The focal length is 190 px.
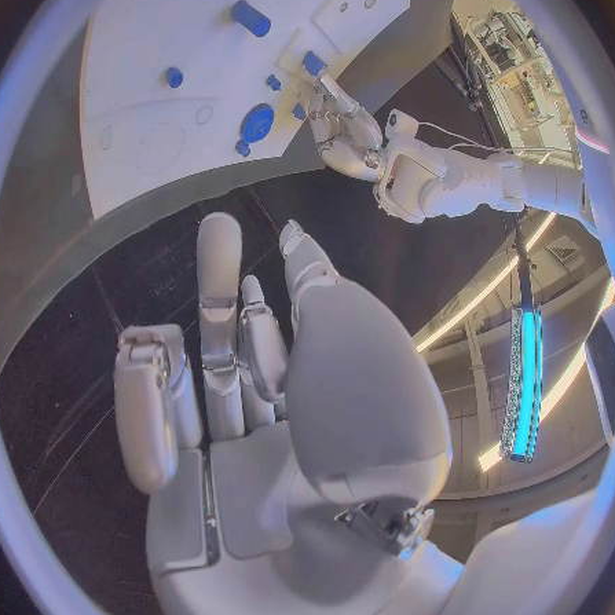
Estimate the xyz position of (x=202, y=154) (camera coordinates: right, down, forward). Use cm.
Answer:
(-15.5, -18.2, 21.5)

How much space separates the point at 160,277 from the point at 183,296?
0.120 meters

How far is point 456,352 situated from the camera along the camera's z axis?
7.585 ft

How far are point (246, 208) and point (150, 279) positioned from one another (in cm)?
53.9

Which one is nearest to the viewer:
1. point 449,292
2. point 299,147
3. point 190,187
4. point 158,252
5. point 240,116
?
point 240,116

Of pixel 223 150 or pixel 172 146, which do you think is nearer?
pixel 172 146

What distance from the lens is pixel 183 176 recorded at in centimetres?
21.7

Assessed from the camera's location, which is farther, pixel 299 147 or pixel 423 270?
pixel 423 270

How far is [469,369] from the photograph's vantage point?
7.000ft

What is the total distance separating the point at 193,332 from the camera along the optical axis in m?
0.668

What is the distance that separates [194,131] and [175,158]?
0.039 m

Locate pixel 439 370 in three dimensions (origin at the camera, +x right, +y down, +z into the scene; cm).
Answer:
(207.3, 79.2, 241.9)

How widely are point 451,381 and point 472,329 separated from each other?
27.99 inches

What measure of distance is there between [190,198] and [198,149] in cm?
10.0

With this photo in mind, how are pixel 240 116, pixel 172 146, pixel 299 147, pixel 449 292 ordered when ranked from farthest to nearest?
1. pixel 449 292
2. pixel 299 147
3. pixel 240 116
4. pixel 172 146

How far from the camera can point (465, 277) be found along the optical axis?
1.004 metres

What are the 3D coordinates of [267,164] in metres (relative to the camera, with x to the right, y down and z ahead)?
(-0.097, -0.280, 0.397)

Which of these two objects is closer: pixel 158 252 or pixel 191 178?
pixel 191 178

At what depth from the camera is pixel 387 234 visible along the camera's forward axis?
0.958 meters

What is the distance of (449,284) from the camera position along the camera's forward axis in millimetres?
1038

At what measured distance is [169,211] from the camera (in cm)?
25.1

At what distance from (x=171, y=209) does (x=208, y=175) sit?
80mm

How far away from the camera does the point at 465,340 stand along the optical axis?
226.1 centimetres
